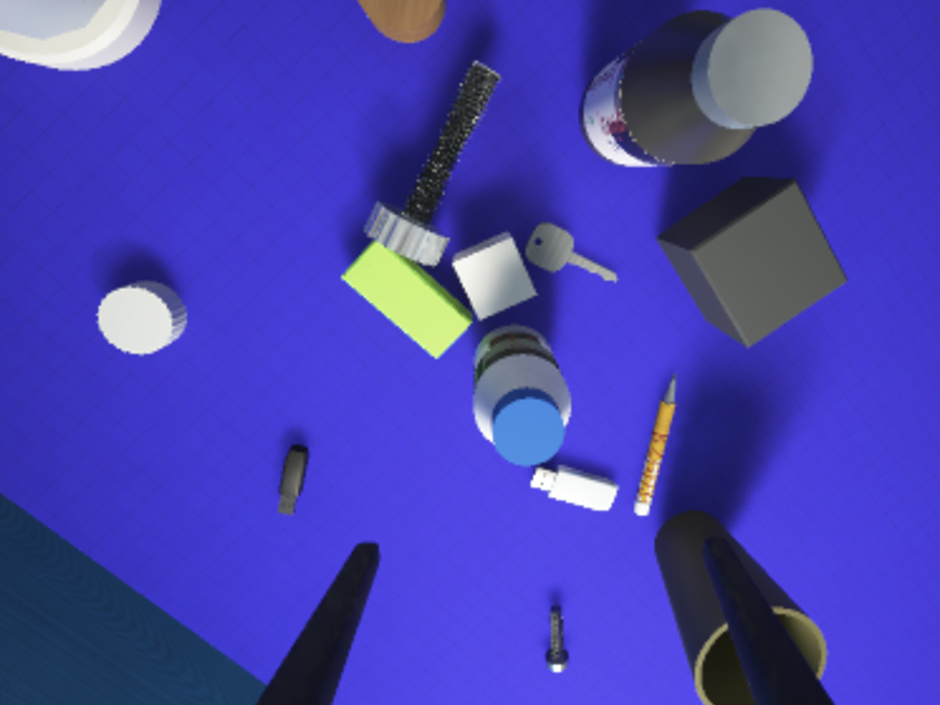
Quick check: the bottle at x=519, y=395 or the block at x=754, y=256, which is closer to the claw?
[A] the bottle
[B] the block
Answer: A
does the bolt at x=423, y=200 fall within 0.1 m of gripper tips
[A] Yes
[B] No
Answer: B
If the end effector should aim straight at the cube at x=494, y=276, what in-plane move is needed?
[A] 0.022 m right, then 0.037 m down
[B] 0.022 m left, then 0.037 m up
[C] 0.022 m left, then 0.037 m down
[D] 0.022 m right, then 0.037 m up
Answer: B
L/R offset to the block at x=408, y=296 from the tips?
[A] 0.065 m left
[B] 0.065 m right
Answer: A
